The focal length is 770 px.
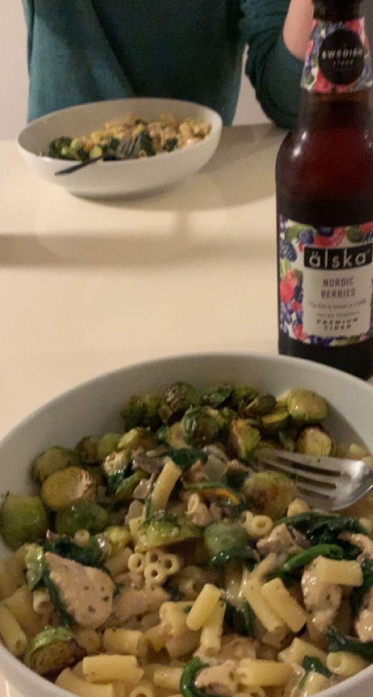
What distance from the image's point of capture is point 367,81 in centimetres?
64

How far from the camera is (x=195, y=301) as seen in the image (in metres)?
0.91

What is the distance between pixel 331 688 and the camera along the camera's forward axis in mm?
383

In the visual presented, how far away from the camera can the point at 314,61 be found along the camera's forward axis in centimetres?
63

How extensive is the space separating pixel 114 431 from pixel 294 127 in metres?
0.32

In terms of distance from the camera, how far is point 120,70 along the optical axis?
64.4 inches

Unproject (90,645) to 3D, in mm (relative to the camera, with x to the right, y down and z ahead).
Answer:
(-62, 192, 496)

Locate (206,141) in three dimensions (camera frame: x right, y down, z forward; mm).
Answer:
(31, -310, 1150)

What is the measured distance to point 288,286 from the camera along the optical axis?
0.68 metres

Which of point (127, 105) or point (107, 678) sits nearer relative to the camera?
point (107, 678)

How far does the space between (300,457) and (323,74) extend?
0.31 meters

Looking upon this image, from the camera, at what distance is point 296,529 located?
1.83 feet

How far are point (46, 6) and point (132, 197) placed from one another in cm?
69

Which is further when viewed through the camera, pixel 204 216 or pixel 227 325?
pixel 204 216

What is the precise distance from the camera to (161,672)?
18.9 inches

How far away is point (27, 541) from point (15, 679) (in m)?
0.16

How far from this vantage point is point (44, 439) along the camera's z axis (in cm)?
62

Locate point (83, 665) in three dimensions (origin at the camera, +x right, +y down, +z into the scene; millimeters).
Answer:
(-63, 193, 469)

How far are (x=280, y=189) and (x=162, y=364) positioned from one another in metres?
0.19

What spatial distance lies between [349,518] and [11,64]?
2.74m

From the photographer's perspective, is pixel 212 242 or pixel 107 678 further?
pixel 212 242

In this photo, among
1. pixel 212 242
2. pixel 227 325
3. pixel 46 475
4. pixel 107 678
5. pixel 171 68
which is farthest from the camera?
pixel 171 68

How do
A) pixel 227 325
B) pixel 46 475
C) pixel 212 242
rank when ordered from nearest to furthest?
1. pixel 46 475
2. pixel 227 325
3. pixel 212 242
